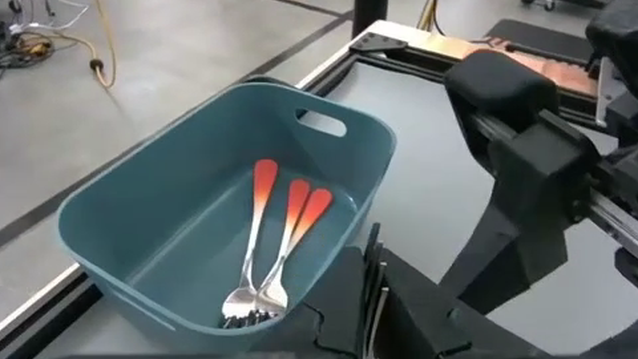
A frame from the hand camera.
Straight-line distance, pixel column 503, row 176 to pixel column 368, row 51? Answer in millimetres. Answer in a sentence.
Measured in 3D, the distance from pixel column 503, row 176 to pixel column 368, row 51 is 442 millimeters.
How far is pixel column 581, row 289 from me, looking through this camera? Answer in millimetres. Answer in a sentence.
From the look of it, pixel column 581, row 289 is 302 millimeters from the camera.
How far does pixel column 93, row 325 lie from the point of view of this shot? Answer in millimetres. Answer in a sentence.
The camera sees pixel column 93, row 325 at a depth of 269 millimeters.
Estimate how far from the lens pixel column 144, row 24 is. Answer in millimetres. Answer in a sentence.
From where the picture was taken, pixel column 144, row 24 is about 2689 millimeters away.
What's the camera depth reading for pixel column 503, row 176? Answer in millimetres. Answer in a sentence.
In this image, the depth of pixel column 503, row 176 is roughly 145 millimeters.
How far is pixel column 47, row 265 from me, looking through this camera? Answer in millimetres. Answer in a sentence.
Pixel column 47, row 265 has a depth from the camera of 1319 millimeters.
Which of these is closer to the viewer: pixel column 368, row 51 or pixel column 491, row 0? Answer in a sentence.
Of pixel column 368, row 51 and pixel column 491, row 0, nearest the camera position is pixel column 368, row 51.
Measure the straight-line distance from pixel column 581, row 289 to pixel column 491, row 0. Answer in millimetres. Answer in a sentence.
The straight-line distance between pixel column 581, row 289 and pixel column 491, row 0 is 3468 millimeters.
